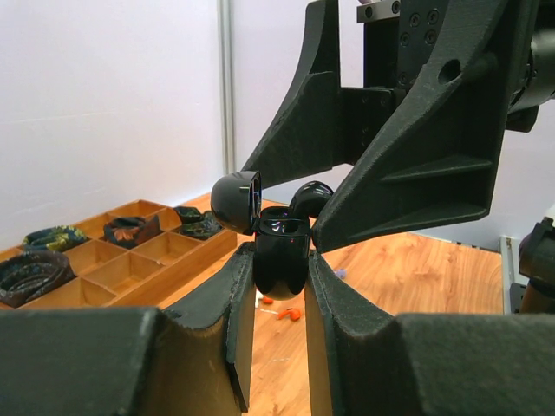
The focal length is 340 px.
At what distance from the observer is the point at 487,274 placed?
58.7 cm

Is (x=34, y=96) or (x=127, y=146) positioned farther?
(x=127, y=146)

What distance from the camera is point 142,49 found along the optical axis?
704mm

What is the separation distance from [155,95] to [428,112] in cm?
75.5

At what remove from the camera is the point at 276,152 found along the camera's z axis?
198mm

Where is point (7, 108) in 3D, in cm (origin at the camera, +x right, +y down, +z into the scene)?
(-43.3, -16.1, 52.5)

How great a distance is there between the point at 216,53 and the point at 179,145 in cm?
26.8

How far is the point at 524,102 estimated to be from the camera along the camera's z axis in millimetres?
204

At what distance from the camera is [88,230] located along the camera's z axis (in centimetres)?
62.9

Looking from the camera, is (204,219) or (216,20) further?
(216,20)

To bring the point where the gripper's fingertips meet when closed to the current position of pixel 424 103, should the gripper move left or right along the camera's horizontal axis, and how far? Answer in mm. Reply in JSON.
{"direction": "right", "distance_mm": 53}

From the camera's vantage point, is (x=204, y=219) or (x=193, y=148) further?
(x=193, y=148)

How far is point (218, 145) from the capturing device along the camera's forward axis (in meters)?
0.988

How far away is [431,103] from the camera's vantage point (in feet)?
0.401

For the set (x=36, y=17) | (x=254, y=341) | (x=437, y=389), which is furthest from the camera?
(x=36, y=17)

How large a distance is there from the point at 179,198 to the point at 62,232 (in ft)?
1.164

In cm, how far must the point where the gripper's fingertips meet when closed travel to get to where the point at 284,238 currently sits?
3.7

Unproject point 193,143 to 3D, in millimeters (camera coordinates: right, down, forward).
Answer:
(-236, -179, 897)

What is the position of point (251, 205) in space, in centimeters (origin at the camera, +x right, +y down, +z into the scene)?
(-1.1, -0.2, 11.6)

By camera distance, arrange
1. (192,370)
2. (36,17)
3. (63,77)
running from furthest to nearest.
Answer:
(63,77), (36,17), (192,370)

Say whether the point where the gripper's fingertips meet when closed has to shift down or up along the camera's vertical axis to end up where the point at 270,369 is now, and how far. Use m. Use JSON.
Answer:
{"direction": "down", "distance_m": 0.165}

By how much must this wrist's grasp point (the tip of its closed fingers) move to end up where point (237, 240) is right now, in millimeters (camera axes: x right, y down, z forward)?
(-91, 41, 533)

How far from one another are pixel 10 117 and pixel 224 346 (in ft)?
2.131

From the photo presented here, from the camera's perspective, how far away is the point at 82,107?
625 millimetres

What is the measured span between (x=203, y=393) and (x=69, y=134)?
27.30 inches

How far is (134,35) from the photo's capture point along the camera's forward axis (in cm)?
68.1

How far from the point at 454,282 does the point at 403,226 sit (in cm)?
49.4
